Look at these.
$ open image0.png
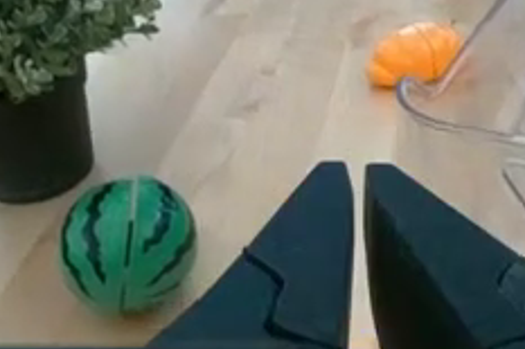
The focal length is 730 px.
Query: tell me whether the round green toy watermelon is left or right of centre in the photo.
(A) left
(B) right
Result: A
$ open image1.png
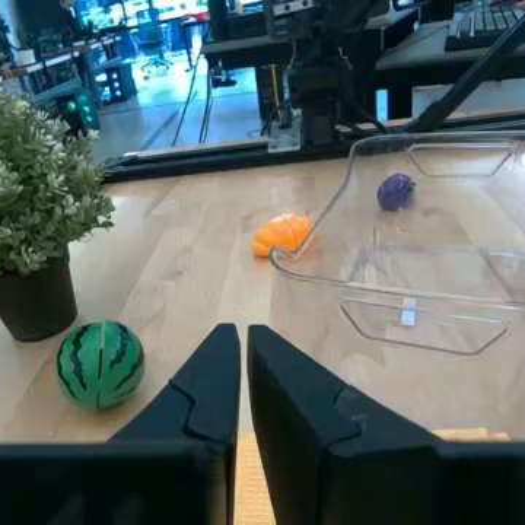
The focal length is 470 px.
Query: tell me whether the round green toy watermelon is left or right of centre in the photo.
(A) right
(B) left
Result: B
